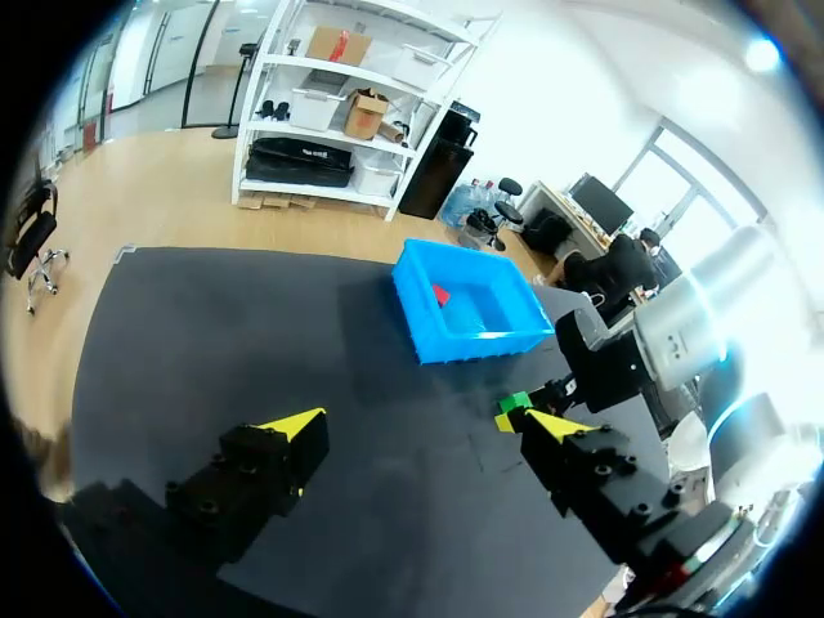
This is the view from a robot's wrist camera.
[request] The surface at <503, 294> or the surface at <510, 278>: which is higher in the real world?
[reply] It's the surface at <510, 278>.
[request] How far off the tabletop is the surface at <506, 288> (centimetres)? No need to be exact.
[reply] It's 4 cm up.
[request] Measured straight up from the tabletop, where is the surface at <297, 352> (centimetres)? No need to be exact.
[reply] Its height is 0 cm.
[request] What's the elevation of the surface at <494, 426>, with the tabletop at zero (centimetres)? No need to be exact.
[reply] Its height is 0 cm.
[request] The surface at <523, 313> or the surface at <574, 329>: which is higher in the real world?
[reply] It's the surface at <574, 329>.
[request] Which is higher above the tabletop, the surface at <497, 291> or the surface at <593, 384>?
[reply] The surface at <593, 384> is higher.
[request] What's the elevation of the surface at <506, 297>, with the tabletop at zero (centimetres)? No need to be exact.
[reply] Its height is 3 cm.
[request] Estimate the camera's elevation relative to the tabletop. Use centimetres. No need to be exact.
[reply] The camera is at 27 cm.
